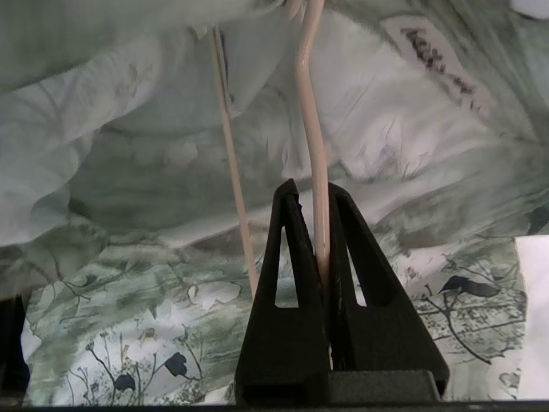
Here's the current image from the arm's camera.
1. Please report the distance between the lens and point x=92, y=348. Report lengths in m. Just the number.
0.305
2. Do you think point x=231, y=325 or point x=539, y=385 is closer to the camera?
point x=539, y=385
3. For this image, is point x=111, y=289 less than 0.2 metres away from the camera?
no
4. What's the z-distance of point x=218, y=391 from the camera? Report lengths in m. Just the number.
0.253
